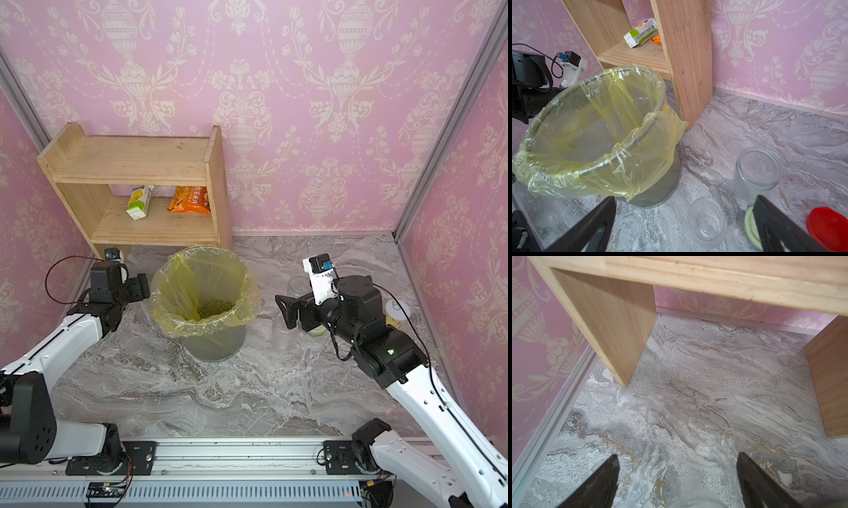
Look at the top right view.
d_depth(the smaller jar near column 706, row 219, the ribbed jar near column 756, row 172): 8 cm.
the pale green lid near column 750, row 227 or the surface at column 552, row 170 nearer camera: The surface at column 552, row 170.
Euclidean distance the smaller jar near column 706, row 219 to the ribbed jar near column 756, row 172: 17 cm.
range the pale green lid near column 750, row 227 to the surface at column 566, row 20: 90 cm.
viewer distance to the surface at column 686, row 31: 33 cm.
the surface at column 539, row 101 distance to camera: 31 cm.
